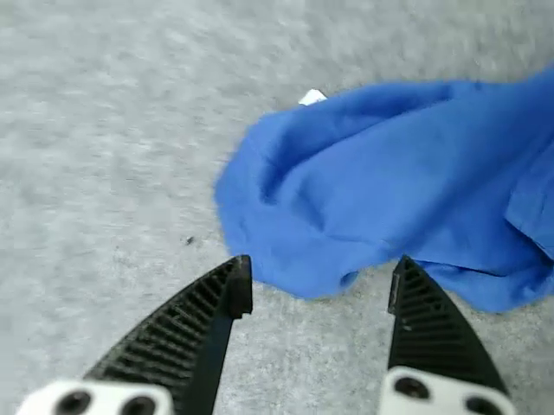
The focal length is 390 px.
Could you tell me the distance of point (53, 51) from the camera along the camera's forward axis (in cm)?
28.9

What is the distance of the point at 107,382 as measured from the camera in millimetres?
77

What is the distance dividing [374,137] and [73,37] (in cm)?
22.4

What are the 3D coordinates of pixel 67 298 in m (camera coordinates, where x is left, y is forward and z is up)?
(0.160, 0.319, -0.078)

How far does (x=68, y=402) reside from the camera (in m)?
0.072

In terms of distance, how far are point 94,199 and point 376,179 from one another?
205 millimetres

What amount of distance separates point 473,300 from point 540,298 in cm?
4.2

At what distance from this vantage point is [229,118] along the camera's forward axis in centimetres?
27.6

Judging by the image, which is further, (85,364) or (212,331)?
(85,364)

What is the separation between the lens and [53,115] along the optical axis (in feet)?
0.970

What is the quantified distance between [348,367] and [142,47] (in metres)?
0.272

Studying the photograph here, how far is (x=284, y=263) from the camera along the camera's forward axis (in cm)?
26.2

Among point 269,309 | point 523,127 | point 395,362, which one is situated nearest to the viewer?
point 395,362

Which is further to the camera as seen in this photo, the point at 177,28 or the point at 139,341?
the point at 177,28

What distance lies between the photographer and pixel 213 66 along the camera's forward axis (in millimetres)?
273

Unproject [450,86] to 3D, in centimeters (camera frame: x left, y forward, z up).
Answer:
(-11.7, 25.1, 7.3)

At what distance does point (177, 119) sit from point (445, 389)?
24.9 centimetres

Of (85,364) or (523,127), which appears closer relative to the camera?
(523,127)

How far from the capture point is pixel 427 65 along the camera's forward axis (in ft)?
0.846

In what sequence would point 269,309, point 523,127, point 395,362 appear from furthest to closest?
1. point 269,309
2. point 523,127
3. point 395,362

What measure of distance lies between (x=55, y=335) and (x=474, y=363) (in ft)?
1.103

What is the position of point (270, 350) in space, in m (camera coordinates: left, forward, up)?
(-0.003, 0.299, -0.112)

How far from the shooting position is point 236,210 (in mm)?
276
